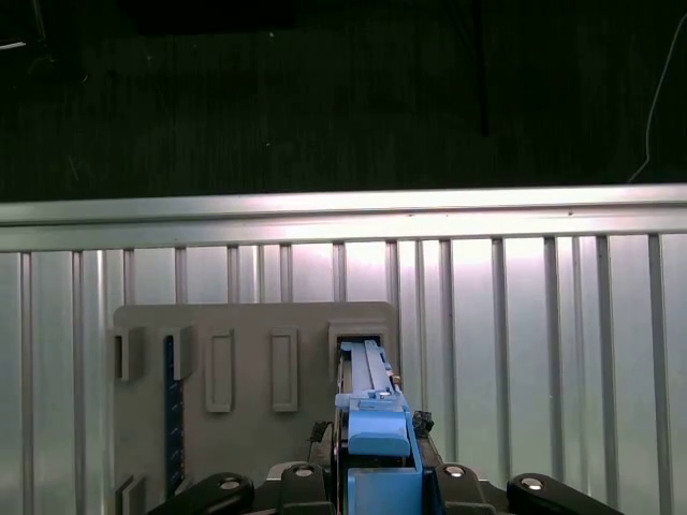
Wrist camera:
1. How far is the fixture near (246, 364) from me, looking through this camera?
30.6 cm
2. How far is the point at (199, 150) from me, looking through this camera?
114.1 cm
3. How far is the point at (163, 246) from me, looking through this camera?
31.7 cm
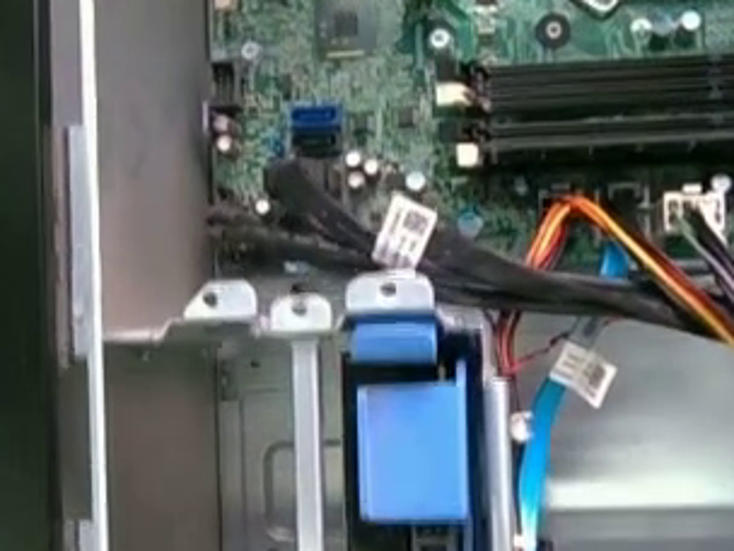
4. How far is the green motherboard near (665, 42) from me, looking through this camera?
32.4 cm
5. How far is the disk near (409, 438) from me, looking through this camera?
18.7 cm
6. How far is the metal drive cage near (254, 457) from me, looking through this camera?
34.8 cm
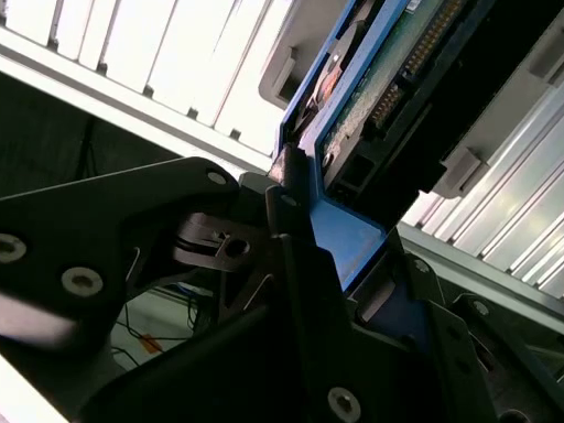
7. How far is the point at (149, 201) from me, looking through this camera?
9.2 cm
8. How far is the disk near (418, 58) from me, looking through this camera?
11.2 cm
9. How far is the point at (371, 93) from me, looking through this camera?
12.9 cm
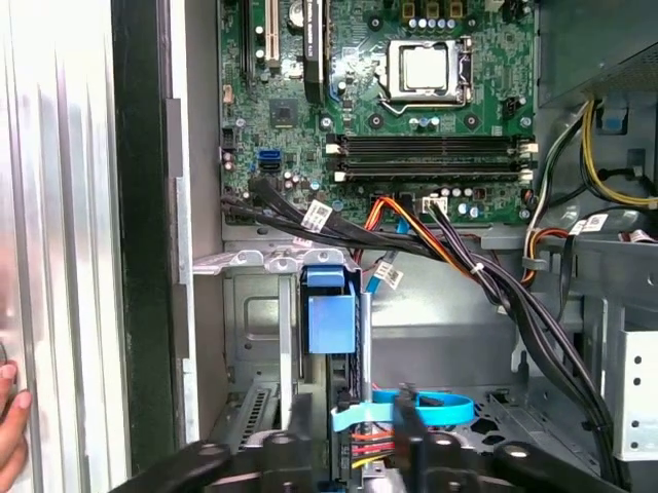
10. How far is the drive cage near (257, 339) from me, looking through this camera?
34.0 cm
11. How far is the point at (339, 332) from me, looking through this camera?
18.4 cm
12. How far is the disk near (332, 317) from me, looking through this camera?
18.4 cm
